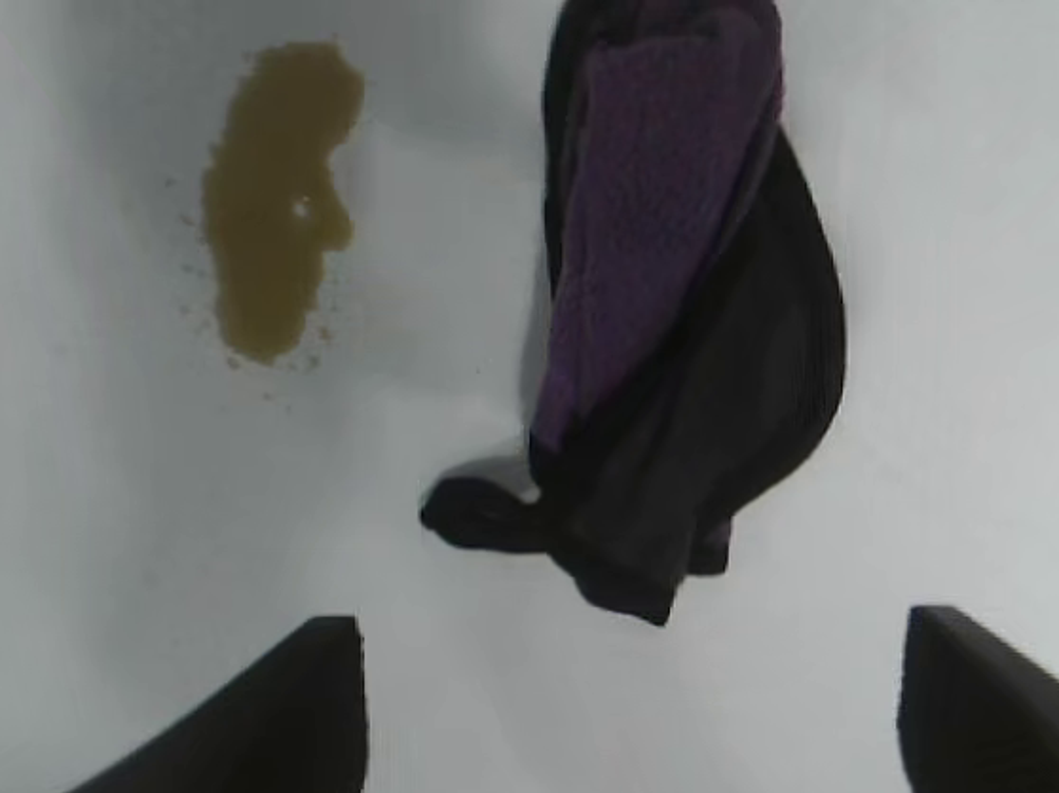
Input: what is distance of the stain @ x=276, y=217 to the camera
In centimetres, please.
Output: 23.7
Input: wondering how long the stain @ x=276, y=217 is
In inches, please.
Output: 3.0
